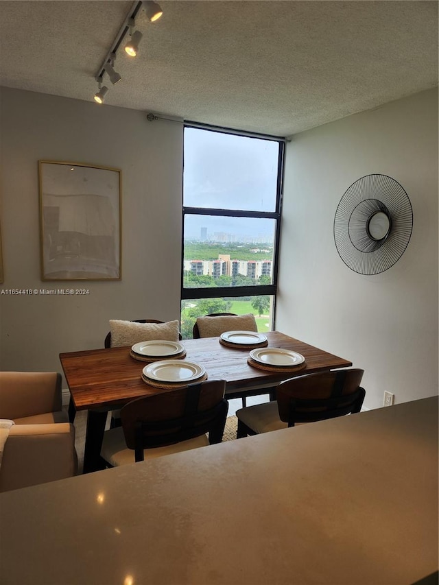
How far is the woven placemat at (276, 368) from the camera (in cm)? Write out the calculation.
Opposite edges: (247, 363), (306, 367)
Actual size ≈ 32.3 cm
Size in the image = √((306 - 247)² + (367 - 363)²) = 59 px
Focal length ≈ 380 px
Depth = focal length · actual size / size in the image = 380 · 32.3 / 59 = 208.0 cm
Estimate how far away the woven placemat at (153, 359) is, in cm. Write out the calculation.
Opposite edges: (130, 356), (185, 356)
Actual size ≈ 31.7 cm
Size in the image = 185 - 130 = 55 px
Depth = focal length · actual size / size in the image = 380 · 31.7 / 55 = 219.0 cm
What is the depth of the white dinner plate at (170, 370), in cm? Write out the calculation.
Opposite edges: (142, 371), (206, 371)
Actual size ≈ 32.8 cm
Size in the image = 206 - 142 = 64 px
Depth = focal length · actual size / size in the image = 380 · 32.8 / 64 = 194.7 cm
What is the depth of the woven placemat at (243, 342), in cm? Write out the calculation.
Opposite edges: (219, 340), (267, 340)
Actual size ≈ 31.4 cm
Size in the image = 267 - 219 = 48 px
Depth = focal length · actual size / size in the image = 380 · 31.4 / 48 = 248.6 cm
